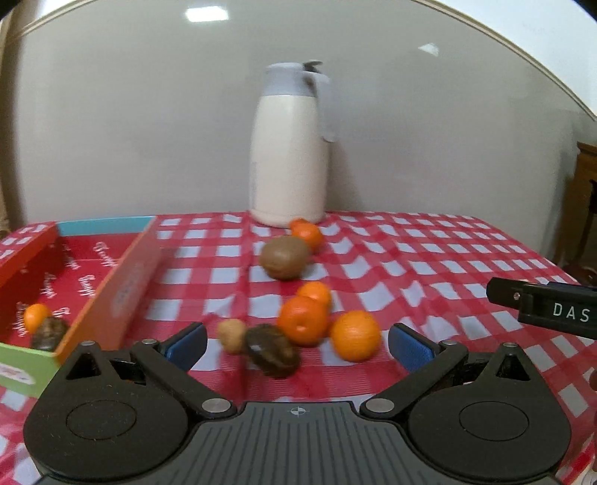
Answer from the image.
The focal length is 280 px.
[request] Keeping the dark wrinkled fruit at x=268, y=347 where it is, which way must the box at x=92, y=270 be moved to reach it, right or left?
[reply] Right.
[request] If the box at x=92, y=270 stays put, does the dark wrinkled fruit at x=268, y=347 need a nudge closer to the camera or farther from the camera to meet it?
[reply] Farther.
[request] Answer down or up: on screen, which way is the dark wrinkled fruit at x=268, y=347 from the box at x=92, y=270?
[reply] Down.
